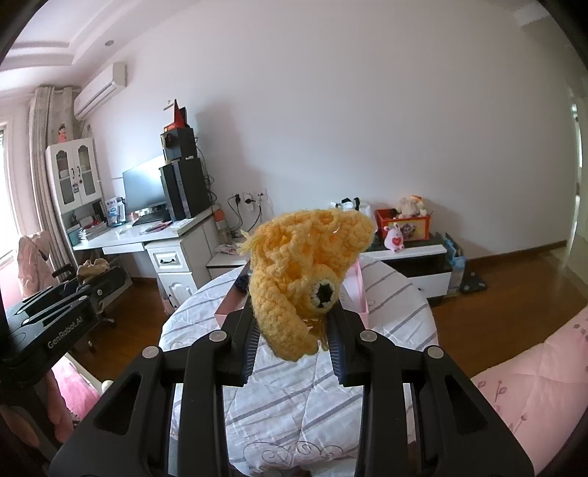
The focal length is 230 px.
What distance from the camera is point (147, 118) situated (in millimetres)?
1513

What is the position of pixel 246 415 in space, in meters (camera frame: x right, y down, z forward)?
(-0.064, 0.254, 0.244)

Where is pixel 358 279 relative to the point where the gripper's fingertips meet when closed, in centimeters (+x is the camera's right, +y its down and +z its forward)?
(15.7, 6.3, 38.1)

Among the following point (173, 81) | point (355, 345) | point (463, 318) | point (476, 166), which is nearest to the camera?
point (355, 345)

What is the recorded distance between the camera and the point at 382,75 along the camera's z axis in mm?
1141

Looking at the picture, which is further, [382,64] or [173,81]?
[173,81]

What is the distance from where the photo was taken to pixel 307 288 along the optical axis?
0.092 meters

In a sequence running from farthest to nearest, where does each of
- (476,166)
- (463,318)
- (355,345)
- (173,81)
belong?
(173,81), (476,166), (463,318), (355,345)

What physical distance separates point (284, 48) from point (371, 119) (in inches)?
30.99

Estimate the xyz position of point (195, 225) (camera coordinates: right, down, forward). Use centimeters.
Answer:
(-62.4, -7.6, 138.2)

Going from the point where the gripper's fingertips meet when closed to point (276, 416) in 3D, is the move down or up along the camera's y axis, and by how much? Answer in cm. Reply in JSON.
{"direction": "down", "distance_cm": 21.2}

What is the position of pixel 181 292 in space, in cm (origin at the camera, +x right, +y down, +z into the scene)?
(-73.5, 37.3, 135.7)

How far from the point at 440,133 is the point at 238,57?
1.546 m

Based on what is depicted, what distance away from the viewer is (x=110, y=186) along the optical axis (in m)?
1.854

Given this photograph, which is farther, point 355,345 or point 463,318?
point 463,318

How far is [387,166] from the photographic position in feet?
4.529

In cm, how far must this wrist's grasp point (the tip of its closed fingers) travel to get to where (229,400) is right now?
27.2

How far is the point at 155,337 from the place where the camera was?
4.766ft

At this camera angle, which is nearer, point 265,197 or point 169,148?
point 169,148

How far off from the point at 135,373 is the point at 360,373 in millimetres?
78

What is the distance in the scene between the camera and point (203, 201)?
4.989 feet

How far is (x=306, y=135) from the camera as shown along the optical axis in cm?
139.7

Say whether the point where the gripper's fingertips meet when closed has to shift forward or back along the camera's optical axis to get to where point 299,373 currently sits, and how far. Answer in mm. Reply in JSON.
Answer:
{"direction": "forward", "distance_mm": 183}

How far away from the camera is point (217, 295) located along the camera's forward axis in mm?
553

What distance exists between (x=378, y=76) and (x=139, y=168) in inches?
78.53

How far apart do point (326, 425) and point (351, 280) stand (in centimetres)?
36.1

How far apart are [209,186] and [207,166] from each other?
158 mm
